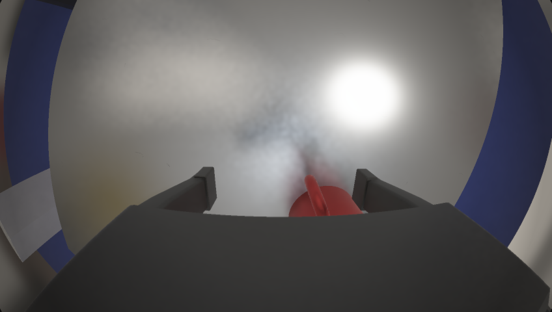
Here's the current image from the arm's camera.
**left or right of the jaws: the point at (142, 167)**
left

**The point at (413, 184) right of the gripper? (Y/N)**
Y

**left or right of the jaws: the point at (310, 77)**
right

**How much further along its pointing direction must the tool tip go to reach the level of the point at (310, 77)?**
7.6 centimetres

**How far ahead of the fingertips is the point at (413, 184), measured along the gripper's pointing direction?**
7.3 centimetres

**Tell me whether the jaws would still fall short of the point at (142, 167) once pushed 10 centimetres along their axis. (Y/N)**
N

